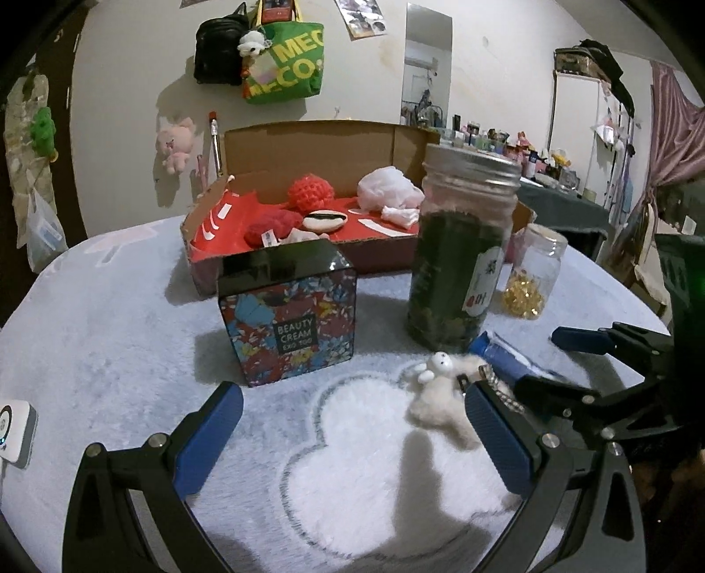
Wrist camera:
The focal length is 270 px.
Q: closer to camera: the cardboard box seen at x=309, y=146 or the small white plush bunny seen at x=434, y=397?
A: small white plush bunny
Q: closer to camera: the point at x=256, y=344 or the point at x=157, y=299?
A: point at x=256, y=344
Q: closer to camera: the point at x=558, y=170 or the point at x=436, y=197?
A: point at x=436, y=197
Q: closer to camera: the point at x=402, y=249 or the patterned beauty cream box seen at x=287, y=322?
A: patterned beauty cream box seen at x=287, y=322
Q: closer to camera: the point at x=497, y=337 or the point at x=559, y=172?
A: point at x=497, y=337
